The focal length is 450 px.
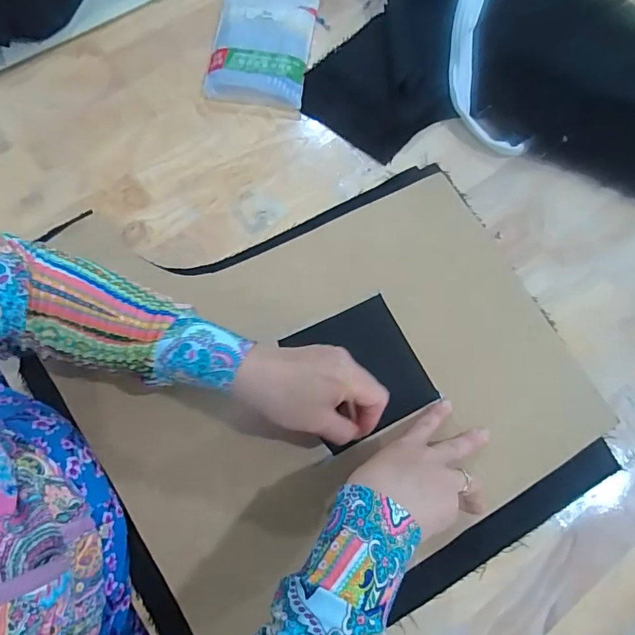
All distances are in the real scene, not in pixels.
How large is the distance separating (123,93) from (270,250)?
0.896ft

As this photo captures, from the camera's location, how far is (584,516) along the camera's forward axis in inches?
14.88

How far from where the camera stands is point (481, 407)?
40.2cm

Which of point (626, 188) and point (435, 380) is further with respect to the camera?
point (626, 188)

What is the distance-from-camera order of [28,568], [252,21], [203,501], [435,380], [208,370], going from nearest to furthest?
1. [28,568]
2. [208,370]
3. [203,501]
4. [435,380]
5. [252,21]

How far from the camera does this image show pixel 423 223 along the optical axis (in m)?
0.47

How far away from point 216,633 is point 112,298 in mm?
266

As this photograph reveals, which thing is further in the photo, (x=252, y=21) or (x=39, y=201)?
(x=252, y=21)

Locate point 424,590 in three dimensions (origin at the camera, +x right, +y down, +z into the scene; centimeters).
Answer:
(8.9, 22.5, 35.8)

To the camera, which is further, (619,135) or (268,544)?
(619,135)

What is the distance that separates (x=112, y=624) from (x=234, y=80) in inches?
21.25

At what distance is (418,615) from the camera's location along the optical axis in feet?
1.17

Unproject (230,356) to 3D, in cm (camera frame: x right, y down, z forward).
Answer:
(-6.3, 3.0, 33.6)

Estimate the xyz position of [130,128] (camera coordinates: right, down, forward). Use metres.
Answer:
(-0.210, -0.211, 0.531)

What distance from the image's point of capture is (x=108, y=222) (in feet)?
1.58

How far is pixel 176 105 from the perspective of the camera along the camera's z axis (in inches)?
21.16

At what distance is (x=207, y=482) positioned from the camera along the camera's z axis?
0.38 metres

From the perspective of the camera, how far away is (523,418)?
0.40 metres

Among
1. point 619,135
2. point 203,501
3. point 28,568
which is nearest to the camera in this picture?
point 28,568

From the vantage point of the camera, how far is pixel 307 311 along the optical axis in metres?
0.44

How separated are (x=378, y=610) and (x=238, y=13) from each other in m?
0.64

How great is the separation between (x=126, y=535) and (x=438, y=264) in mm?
370

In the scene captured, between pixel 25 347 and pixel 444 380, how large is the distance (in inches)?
13.79
